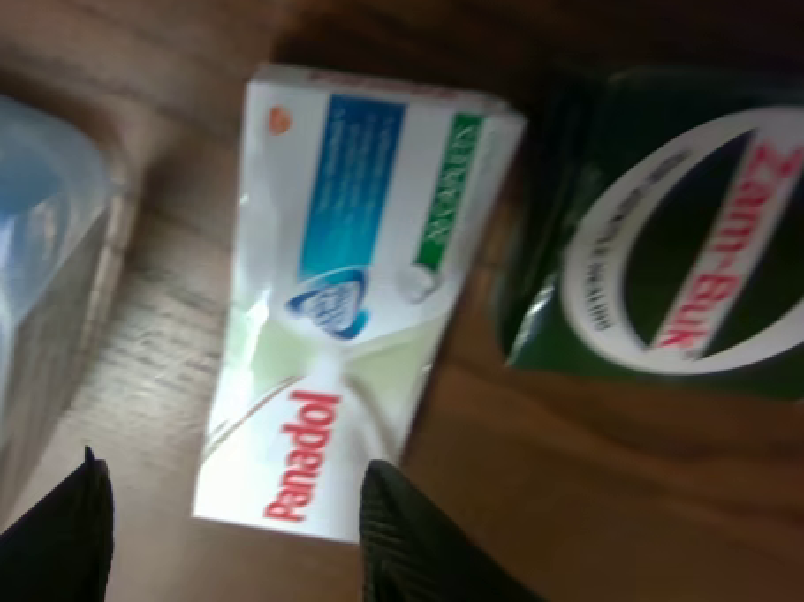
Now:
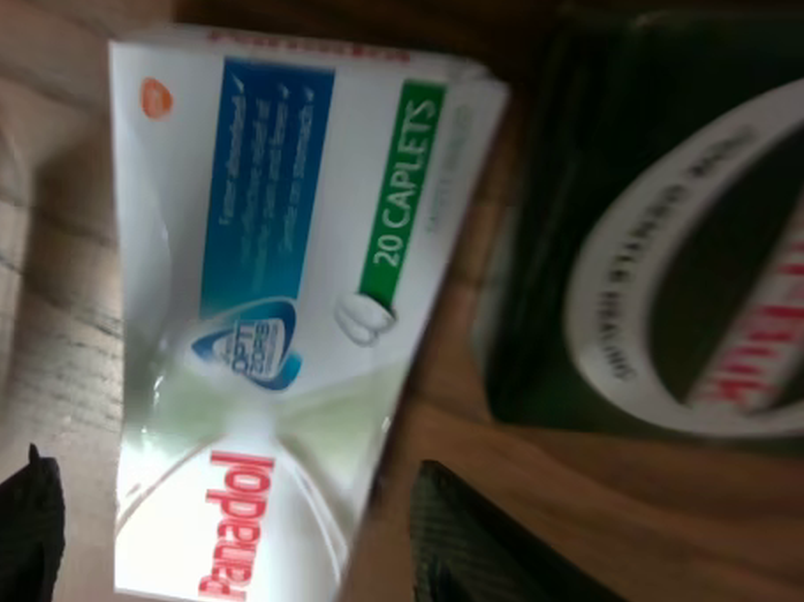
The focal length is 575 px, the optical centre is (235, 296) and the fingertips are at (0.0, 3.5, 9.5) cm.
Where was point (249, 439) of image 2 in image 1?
[322, 379]
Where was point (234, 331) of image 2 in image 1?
[320, 292]
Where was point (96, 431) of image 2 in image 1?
[171, 391]
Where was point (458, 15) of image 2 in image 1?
[487, 62]
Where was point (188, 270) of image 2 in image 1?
[291, 246]
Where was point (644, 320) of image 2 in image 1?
[619, 284]
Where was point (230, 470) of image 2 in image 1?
[304, 406]
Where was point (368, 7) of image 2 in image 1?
[422, 55]
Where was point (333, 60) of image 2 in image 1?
[407, 97]
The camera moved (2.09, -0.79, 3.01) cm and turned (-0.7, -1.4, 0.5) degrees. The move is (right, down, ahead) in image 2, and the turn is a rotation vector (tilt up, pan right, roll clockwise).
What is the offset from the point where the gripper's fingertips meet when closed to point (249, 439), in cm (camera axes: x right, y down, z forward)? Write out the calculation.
Same point in image 1: (322, 379)
Lens distortion: small
Corrected for the turn = (322, 379) rotated by (0.7, 1.4, -0.5) degrees = (337, 371)
Parallax in x = 337 - 249 = 88 px
Pixels from centre = 337 - 235 = 102 px
Depth = (focal length · move right - pixels from centre · move ahead) / parallax = (575 · 2.09 - 102 · 3.01) / 88 = (1201.75 - 307.02) / 88 = 894.73 / 88 = 10.2 cm
Right of the camera = (x - centre x) · depth / focal length = (249 - 235) · 10.2 / 575 = 0.2 cm
Down from the camera = (y - centre y) · depth / focal length = (439 - 296) · 10.2 / 575 = 2.5 cm
From the fingertips = (right, down, depth) - fingertips = (0.2, 2.5, 10.2) - (0.0, 3.5, 9.5) = (0.2, -1.0, 0.7) cm
Between the fingers? maybe
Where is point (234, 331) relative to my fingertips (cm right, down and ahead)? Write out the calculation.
Same point in image 1: (320, 292)
Lens distortion: small
Corrected for the turn = (320, 292) rotated by (0.7, 1.4, -0.5) degrees = (334, 284)
Parallax in x = 334 - 234 = 100 px
Pixels from centre = 334 - 235 = 99 px
Depth = (focal length · move right - pixels from centre · move ahead) / parallax = (575 · 2.09 - 99 · 3.01) / 100 = (1201.75 - 297.99) / 100 = 903.76 / 100 = 9.0 cm
Right of the camera = (x - centre x) · depth / focal length = (234 - 235) · 9.0 / 575 = 0.0 cm
Down from the camera = (y - centre y) · depth / focal length = (331 - 296) · 9.0 / 575 = 0.5 cm
From the fingertips = (right, down, depth) - fingertips = (0.0, 0.5, 9.0) - (0.0, 3.5, 9.5) = (0.0, -3.0, -0.5) cm
Between the fingers? no
